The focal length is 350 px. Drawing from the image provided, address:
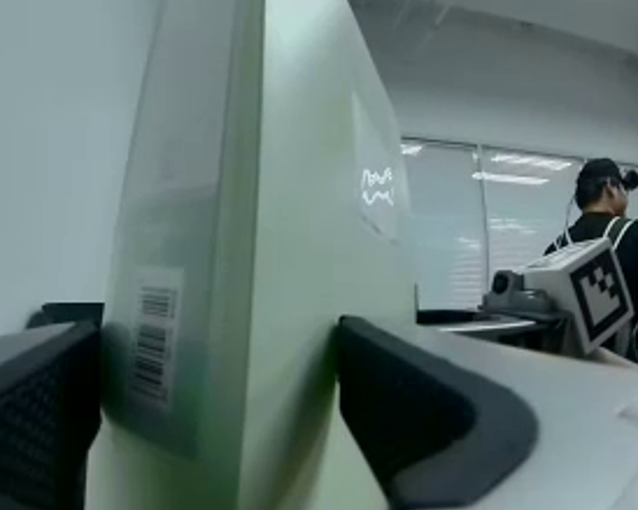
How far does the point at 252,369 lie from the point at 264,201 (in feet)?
0.119

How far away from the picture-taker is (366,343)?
3.69 inches

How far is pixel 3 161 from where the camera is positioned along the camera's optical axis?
1.638ft

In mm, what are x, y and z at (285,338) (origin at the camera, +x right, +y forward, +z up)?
(-8, 85, -20)

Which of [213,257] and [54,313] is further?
[54,313]

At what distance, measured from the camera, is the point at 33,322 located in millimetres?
712

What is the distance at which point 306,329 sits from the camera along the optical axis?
0.095m

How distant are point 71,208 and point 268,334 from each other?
1001mm

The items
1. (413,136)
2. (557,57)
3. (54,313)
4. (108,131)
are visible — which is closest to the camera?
(54,313)

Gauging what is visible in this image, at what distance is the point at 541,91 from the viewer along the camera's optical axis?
2.809 m

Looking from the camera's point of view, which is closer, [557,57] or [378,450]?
[378,450]

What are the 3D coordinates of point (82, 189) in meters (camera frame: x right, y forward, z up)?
(-0.686, 0.866, 0.163)

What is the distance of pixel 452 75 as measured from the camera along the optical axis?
8.632 ft

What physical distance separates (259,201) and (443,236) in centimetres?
261.5

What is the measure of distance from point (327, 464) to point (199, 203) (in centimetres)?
8.7

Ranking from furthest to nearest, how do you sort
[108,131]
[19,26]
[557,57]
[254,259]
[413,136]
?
1. [557,57]
2. [413,136]
3. [108,131]
4. [19,26]
5. [254,259]

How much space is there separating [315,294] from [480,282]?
2.722 metres

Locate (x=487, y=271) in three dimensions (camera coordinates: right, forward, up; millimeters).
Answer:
(1213, 2570, -151)

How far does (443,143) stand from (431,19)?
1.136 m

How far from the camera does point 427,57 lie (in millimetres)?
2598

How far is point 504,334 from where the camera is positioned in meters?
0.242

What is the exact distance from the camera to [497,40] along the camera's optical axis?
2.750 metres

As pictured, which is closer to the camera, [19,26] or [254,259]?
[254,259]
